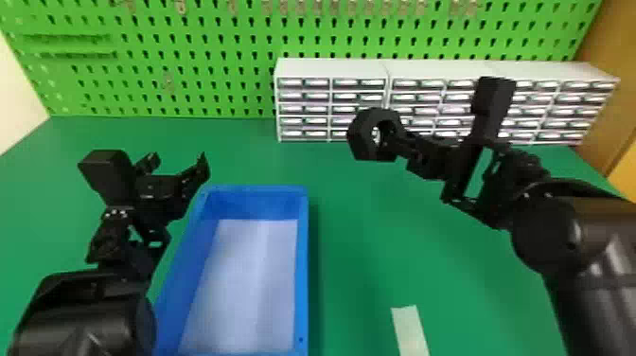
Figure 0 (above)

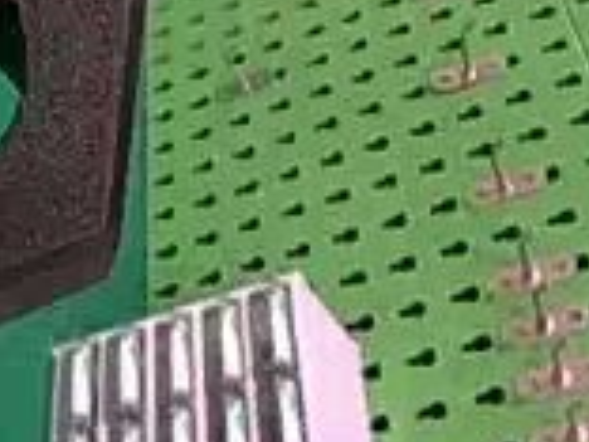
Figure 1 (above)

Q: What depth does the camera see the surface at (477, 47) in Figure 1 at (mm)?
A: 876
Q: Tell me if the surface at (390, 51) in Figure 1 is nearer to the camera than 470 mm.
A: no
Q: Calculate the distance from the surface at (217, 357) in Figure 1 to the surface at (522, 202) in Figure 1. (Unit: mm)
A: 326
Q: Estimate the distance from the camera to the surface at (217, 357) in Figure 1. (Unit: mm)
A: 617
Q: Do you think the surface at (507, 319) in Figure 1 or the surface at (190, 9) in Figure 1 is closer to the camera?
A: surface at (507, 319) in Figure 1
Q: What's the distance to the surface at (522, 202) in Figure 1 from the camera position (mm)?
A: 753
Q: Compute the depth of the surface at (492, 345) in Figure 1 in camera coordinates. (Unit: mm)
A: 707
